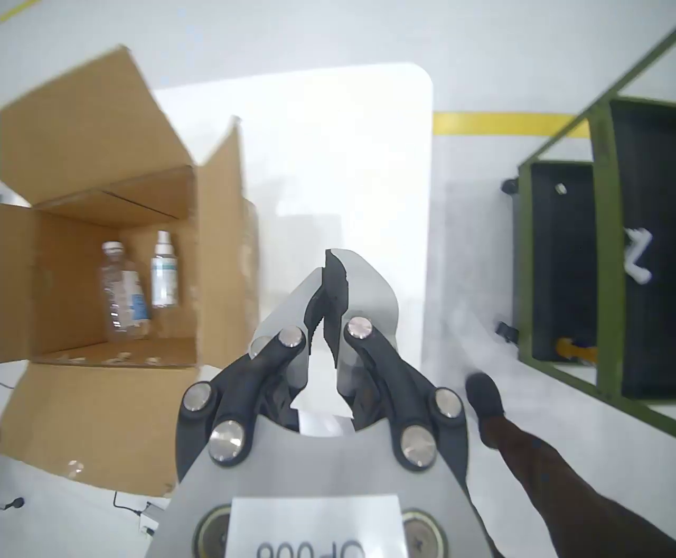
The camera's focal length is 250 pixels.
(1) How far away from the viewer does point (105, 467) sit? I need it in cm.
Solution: roughly 24.7 centimetres
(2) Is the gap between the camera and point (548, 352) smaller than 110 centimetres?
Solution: yes
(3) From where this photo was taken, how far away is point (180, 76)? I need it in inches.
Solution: roughly 47.9 inches
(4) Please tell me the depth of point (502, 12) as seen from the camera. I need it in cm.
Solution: roughly 98.1 centimetres
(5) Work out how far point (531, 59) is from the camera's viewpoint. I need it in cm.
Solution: roughly 95.4 centimetres
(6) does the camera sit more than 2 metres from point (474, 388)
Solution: no
